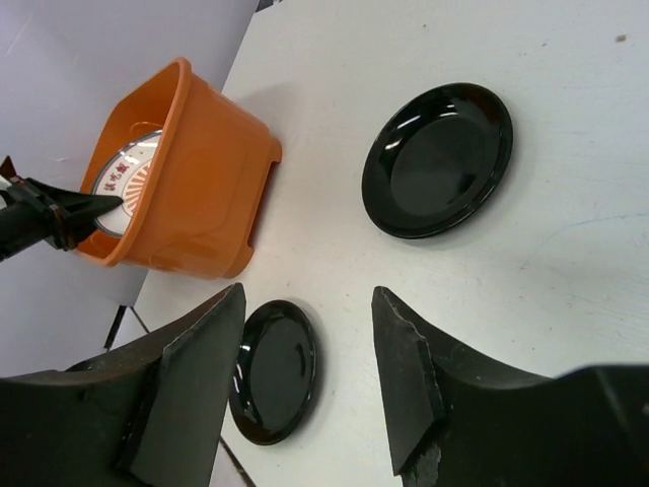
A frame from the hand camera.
Query: The point at (116,365) and the point at (99,325): which one is nearer to the camera?
Options: the point at (116,365) | the point at (99,325)
Result: the point at (116,365)
Query: The point at (582,338) and the point at (93,270): which one is nearer to the camera?
Options: the point at (582,338) | the point at (93,270)
Result: the point at (582,338)
Query: The point at (546,328) and the point at (411,142): which one is nearer to the camera?
Options: the point at (411,142) | the point at (546,328)
Result: the point at (546,328)
Query: Give me the range from the camera to the point at (508,274).
Options: 292 millimetres | 98 millimetres | 169 millimetres
Result: 292 millimetres
Query: I'm wondering how far the point at (93,270) is from the point at (546,328).
Options: 225 millimetres | 812 millimetres | 529 millimetres | 345 millimetres
Result: 812 millimetres
